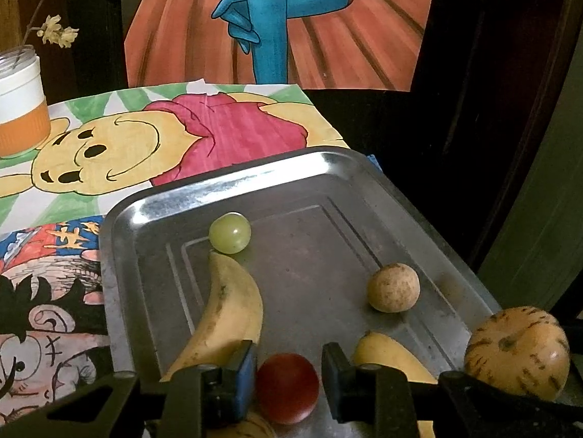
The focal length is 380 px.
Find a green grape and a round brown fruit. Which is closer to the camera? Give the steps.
Green grape: pixel (230, 233), depth ≈ 22.6 cm
Round brown fruit: pixel (393, 288), depth ≈ 19.5 cm
Comparison: 19.5 < 22.6
Closer to the camera: round brown fruit
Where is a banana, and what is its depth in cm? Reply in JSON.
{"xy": [229, 314], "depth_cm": 17.4}
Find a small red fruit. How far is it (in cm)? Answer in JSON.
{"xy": [288, 391], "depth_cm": 15.1}
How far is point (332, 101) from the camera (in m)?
0.75
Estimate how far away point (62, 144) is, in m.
0.34
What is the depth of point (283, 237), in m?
0.25
